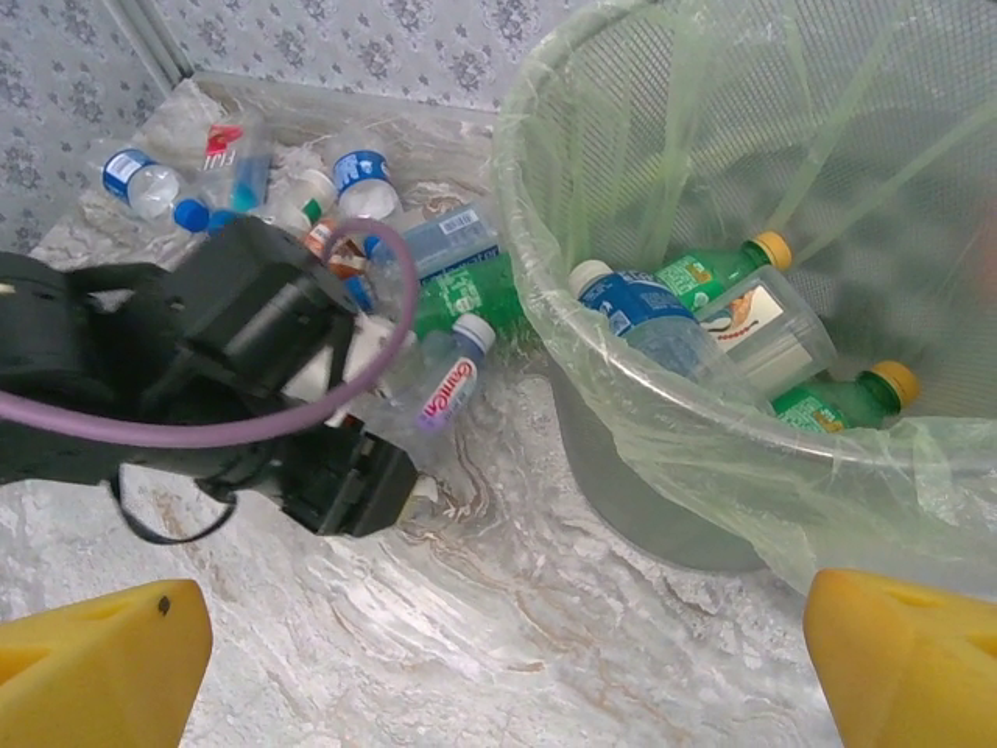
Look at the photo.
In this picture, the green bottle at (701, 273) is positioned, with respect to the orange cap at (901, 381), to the left.
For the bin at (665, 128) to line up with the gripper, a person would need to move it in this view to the left.
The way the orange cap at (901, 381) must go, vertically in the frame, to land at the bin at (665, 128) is up.
